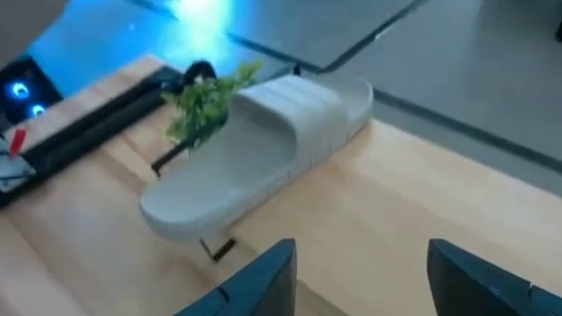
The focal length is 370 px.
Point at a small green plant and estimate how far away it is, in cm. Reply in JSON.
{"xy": [207, 96], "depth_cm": 47.2}
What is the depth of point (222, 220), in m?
0.310
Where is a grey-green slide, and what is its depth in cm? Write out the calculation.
Pixel: (258, 142)
Edges: (155, 231), (343, 76)
Size in pixels = sqrt((343 - 155)^2 + (231 - 76)^2) = 244 px
Real size: about 24.5 cm
Depth = focal length * real size / size in pixels = 370 * 24.5 / 244 = 37.2 cm
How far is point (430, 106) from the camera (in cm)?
201.4
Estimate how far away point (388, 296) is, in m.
0.288
